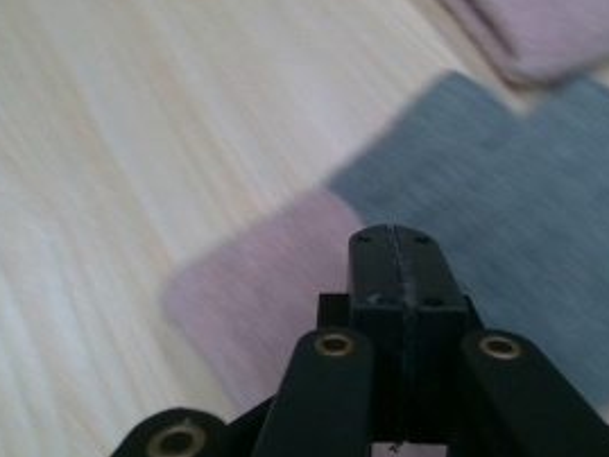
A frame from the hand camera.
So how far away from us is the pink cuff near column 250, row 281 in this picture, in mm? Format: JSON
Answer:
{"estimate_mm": 138}
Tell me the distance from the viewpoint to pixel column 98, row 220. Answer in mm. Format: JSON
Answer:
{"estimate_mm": 145}
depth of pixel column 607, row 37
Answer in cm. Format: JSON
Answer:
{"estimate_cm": 15.7}
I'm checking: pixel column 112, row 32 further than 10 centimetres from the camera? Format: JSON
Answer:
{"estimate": true}
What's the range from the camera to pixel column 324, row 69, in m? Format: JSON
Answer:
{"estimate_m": 0.167}
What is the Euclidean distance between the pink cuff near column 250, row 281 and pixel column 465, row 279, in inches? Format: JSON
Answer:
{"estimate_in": 2.3}
